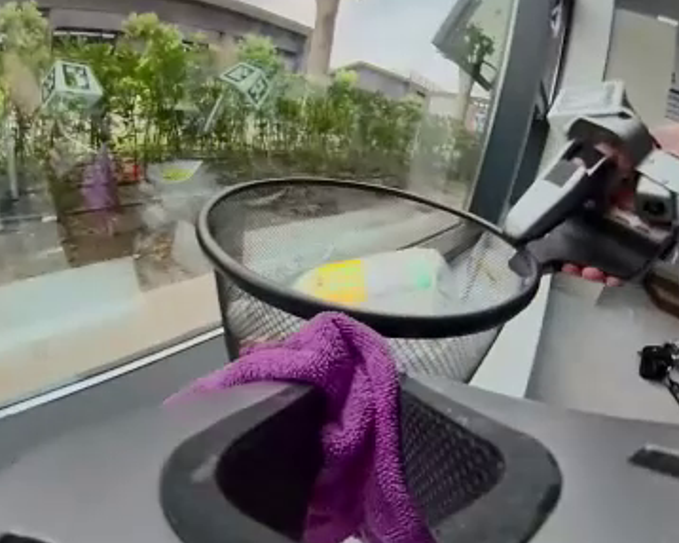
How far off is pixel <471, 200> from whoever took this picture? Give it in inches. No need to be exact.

35

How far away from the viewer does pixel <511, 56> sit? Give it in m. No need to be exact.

0.64

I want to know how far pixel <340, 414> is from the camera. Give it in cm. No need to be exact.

11

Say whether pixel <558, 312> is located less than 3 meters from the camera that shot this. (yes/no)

Yes.

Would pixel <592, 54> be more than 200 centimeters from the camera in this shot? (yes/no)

No.

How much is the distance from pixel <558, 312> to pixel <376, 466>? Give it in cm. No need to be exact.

153

